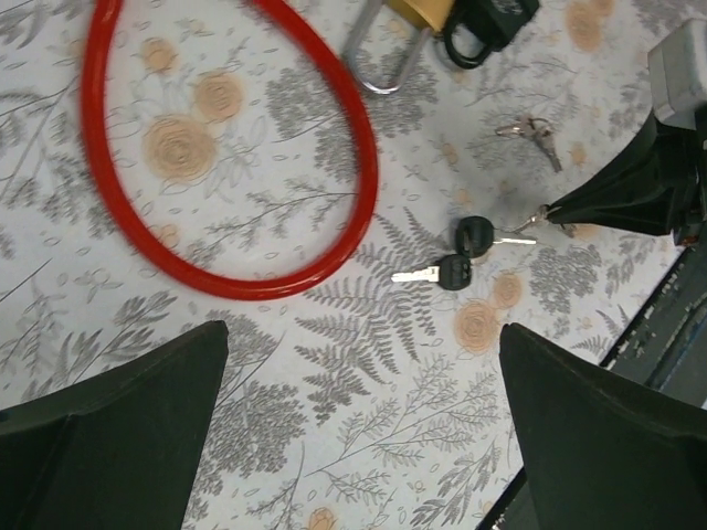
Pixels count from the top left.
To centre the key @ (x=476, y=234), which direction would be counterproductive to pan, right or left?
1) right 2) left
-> 2
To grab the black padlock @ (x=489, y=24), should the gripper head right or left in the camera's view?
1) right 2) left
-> 1
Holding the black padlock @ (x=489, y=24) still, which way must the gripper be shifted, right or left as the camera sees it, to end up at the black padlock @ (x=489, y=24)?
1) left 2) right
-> 2
